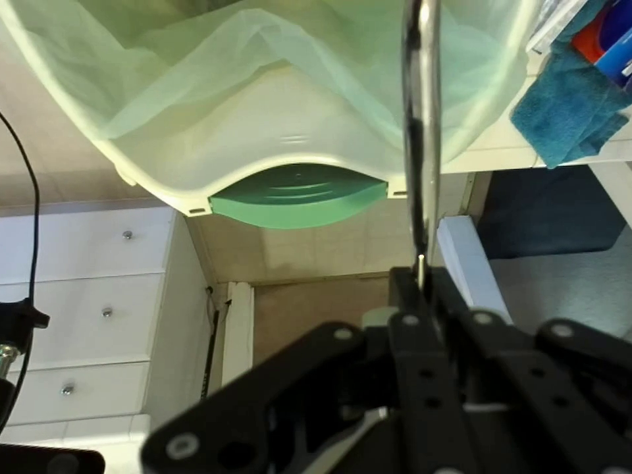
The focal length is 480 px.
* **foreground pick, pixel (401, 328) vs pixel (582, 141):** pixel (401, 328)
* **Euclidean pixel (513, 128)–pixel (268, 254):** 173.8 cm
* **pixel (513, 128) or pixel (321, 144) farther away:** pixel (513, 128)
